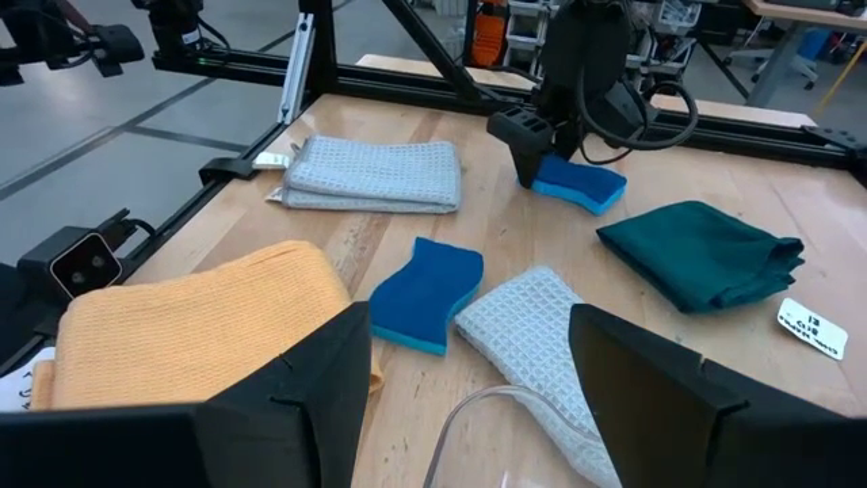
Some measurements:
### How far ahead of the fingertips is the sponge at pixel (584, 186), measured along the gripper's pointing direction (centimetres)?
35.8 cm

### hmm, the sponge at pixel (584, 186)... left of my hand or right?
right

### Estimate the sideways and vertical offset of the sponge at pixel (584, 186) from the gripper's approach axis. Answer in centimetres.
14.5 cm to the right, 4.7 cm down

